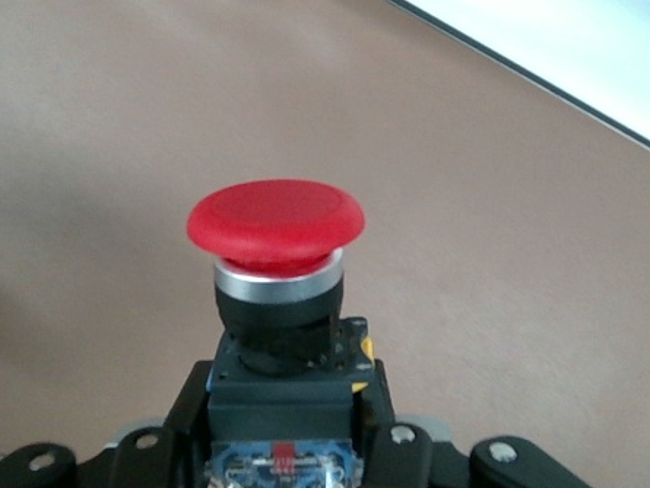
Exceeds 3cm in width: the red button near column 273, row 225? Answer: Yes.
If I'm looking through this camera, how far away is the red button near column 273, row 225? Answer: 12.4cm.
